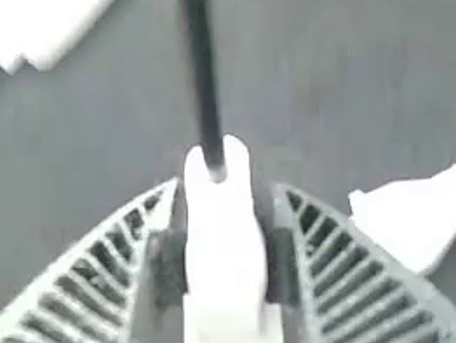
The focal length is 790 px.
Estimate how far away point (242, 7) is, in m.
0.27
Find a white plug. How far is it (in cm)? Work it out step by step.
Location: (232, 331)
Opposite edges: (185, 267), (267, 267)
Apparent size = 267 − 185 = 82 px
Physical size ≈ 1.2 cm
Depth = focal length × physical size ÷ apparent size = 790 × 1.2 ÷ 82 = 11.6 cm
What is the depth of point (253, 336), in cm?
12.2
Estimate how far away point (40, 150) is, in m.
0.26
